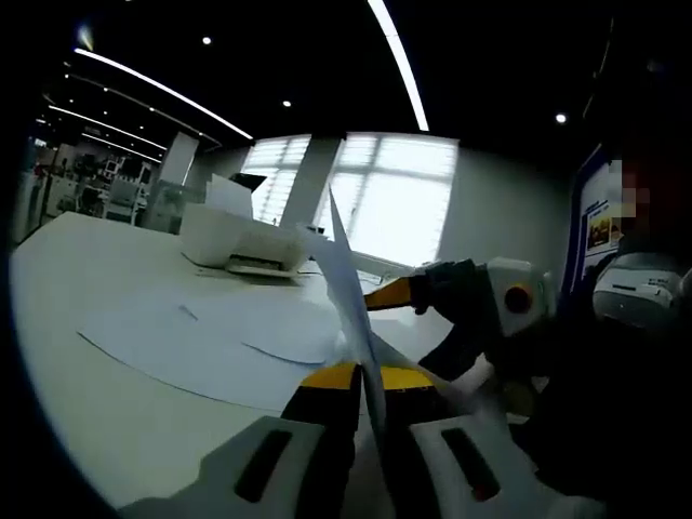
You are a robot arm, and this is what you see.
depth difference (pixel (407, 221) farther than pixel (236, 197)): 2.0m
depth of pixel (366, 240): 2.9m
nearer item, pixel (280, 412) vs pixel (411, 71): pixel (280, 412)
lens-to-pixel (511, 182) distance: 2.3m
